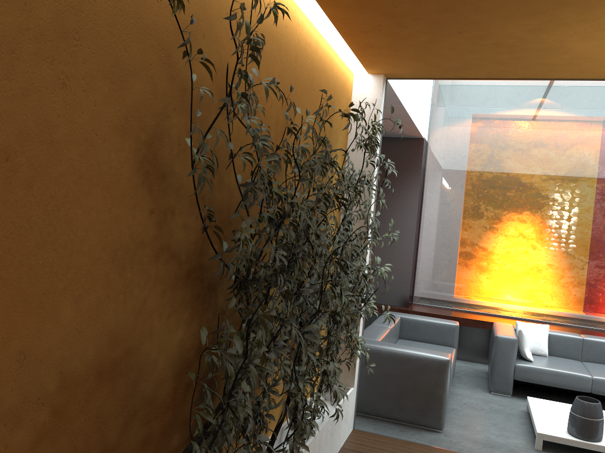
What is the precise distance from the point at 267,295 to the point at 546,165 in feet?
20.1

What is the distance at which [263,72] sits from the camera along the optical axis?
8.74ft

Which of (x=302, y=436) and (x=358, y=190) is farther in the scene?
(x=358, y=190)

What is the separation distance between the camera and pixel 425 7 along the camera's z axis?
2887mm

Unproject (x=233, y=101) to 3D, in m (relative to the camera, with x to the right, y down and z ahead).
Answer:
(-0.27, -0.49, 2.06)

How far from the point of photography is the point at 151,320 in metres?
1.94

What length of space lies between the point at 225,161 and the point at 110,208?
31.0 inches

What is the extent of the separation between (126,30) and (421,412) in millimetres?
4046

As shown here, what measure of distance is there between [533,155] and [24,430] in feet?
23.8

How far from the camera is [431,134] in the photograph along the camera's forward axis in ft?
25.4

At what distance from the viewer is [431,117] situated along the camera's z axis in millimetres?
7739

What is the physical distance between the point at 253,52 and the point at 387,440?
11.4 feet

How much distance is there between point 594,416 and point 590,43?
2963 millimetres

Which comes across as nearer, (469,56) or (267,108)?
(267,108)

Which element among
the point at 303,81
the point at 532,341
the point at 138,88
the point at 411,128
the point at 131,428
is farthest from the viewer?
the point at 411,128

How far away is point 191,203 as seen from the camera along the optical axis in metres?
2.13

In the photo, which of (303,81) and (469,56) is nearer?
(303,81)

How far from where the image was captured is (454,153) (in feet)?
25.0

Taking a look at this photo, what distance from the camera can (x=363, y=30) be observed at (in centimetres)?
333

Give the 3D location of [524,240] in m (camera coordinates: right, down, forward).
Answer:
(3.11, 0.20, 7.32)

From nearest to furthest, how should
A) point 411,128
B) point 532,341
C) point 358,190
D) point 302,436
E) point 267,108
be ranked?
point 302,436 → point 267,108 → point 358,190 → point 532,341 → point 411,128

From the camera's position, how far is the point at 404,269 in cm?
738

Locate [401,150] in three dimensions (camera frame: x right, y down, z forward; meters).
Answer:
(1.40, -1.08, 7.40)
